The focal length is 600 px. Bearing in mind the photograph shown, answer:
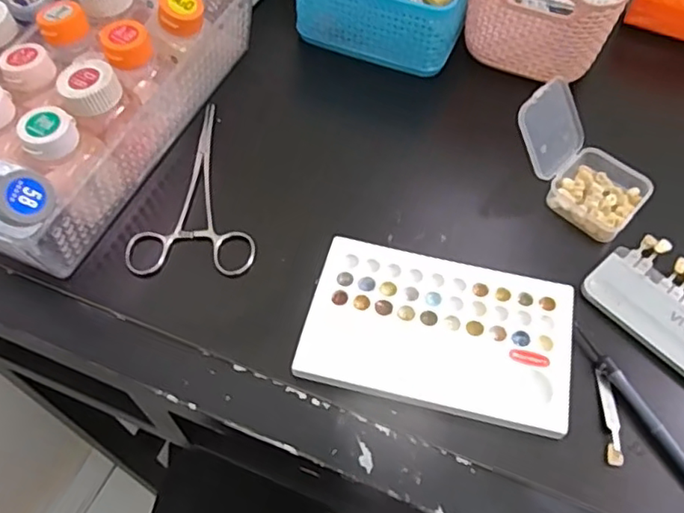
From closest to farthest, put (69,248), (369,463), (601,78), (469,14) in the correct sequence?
(369,463)
(69,248)
(469,14)
(601,78)

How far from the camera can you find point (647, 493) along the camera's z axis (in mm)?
309

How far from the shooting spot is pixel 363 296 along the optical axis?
0.36m

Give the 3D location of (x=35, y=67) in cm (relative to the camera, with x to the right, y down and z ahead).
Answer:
(-19.1, -11.8, 37.6)

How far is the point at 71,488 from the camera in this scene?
0.95 m

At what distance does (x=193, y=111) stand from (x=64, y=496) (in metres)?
0.78

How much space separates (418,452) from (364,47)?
12.38 inches

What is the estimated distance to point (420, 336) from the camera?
0.35 meters

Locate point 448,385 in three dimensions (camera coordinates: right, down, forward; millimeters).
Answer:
(61, 73, 337)

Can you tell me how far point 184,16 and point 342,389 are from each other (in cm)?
26.2

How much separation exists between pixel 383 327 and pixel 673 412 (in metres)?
0.17

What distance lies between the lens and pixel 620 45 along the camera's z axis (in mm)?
539

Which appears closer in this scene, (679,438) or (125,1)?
(679,438)

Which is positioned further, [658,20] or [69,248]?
[658,20]

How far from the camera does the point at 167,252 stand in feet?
1.26

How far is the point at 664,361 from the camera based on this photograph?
1.150 ft

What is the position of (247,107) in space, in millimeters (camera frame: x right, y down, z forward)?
(-74, -117, 468)

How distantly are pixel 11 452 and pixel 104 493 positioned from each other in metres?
0.19

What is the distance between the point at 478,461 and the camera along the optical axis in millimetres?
319

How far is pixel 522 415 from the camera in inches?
12.80

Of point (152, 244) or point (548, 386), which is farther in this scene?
point (152, 244)

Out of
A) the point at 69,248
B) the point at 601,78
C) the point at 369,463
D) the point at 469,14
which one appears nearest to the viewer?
the point at 369,463

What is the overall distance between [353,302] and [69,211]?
0.17 meters
